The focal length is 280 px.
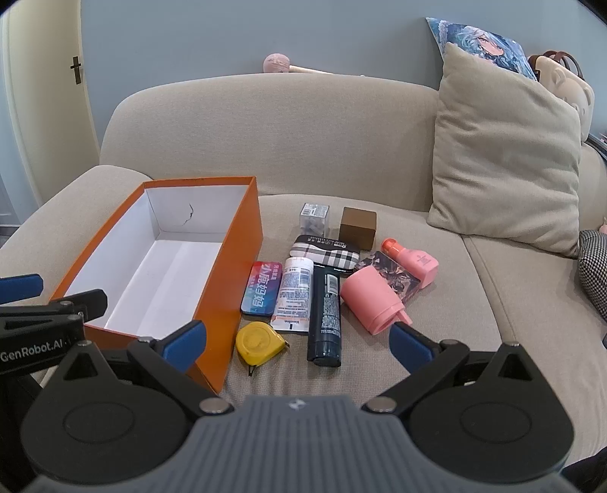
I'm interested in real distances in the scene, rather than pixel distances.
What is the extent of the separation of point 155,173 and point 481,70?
0.789 metres

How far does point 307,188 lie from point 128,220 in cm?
38.4

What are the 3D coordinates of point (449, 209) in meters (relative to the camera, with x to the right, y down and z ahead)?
(0.282, -0.091, 0.499)

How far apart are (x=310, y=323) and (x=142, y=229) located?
31.2 centimetres

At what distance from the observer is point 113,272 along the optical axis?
1.113 feet

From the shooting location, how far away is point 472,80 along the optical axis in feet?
1.314

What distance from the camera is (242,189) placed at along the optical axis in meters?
0.402

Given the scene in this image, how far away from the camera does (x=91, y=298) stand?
13.1cm

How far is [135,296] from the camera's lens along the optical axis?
14.16 inches

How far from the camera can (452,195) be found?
49.1 cm

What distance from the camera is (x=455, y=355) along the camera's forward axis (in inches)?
2.94

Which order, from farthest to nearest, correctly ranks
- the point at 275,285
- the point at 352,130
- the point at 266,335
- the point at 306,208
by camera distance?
the point at 352,130 > the point at 306,208 > the point at 275,285 > the point at 266,335

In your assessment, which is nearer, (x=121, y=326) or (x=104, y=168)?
(x=121, y=326)

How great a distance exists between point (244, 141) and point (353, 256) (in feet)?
1.240

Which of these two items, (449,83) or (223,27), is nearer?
(449,83)

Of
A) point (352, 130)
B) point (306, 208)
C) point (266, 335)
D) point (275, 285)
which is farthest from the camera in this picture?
point (352, 130)

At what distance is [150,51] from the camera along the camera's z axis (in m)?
0.610

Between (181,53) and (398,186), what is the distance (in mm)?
727

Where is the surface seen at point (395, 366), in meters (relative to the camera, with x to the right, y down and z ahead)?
(0.105, 0.127, 0.298)

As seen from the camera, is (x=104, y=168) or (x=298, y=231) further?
(x=104, y=168)

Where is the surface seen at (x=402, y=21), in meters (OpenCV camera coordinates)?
(0.257, -0.620, 0.522)

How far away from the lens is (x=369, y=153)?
1.876 ft

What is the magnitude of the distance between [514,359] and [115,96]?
111.8 centimetres
